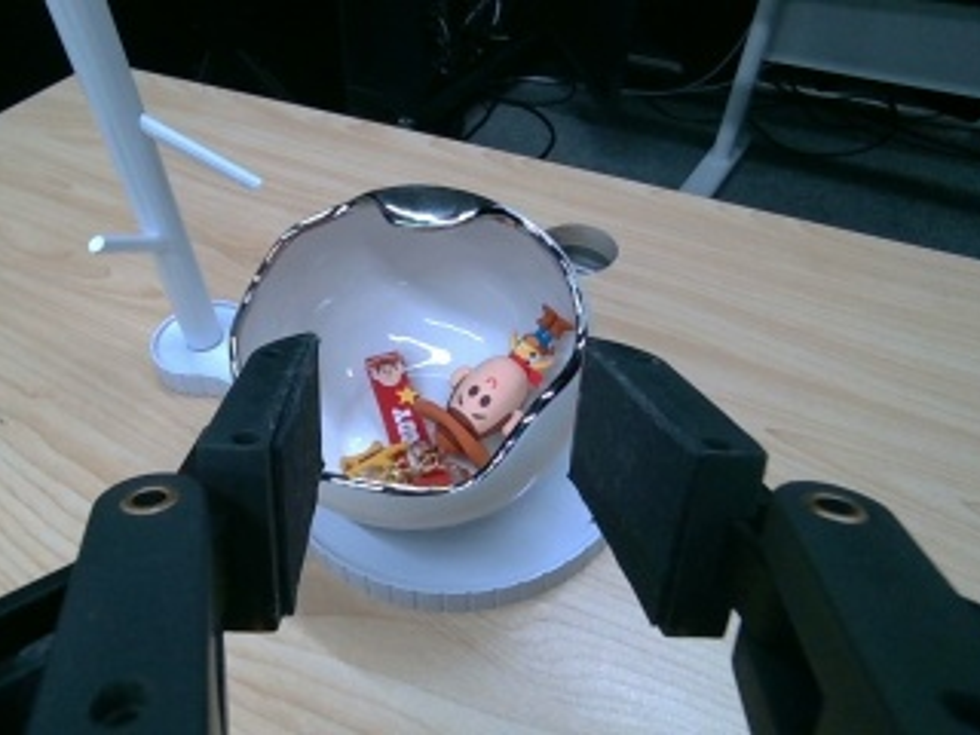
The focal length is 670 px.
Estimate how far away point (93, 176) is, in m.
0.519
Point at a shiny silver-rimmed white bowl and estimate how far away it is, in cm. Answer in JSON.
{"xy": [414, 271], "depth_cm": 29.6}
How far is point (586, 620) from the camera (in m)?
0.253
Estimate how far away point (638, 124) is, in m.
1.724
